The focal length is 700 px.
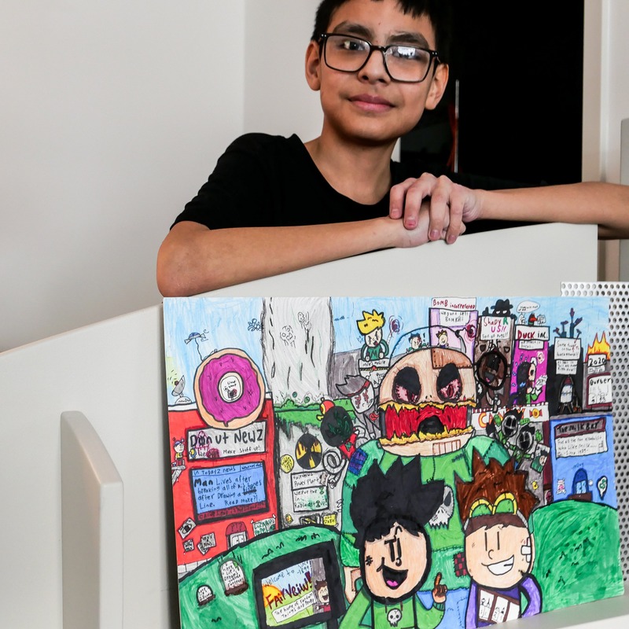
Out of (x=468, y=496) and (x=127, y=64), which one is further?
(x=127, y=64)

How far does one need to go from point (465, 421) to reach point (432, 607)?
16 cm

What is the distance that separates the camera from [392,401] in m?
0.60

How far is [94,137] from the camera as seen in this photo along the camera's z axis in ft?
6.75

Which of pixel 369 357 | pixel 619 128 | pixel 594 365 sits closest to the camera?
pixel 369 357

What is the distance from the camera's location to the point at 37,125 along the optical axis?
1.98 meters

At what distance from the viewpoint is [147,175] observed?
215 cm

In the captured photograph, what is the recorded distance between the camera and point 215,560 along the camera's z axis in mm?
521

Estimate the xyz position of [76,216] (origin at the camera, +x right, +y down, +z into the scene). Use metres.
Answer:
(-0.70, -0.29, 2.06)

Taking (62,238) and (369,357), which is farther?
(62,238)

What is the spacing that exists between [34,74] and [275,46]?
70 cm

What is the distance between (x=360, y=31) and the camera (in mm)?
900

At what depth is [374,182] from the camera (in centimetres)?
109

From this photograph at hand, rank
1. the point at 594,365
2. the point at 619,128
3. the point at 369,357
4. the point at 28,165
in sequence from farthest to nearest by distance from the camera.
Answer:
the point at 28,165 > the point at 619,128 > the point at 594,365 > the point at 369,357

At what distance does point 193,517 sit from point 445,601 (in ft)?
0.76

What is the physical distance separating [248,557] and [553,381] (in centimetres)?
34

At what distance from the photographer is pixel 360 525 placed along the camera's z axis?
57 centimetres

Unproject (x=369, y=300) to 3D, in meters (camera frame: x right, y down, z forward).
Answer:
(0.05, -0.01, 0.61)

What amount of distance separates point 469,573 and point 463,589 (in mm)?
14

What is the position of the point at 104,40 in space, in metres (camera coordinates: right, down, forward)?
(-0.62, -0.80, 2.04)

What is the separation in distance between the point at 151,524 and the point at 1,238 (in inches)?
65.9

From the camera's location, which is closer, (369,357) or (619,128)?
(369,357)

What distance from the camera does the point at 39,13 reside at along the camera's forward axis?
196 centimetres
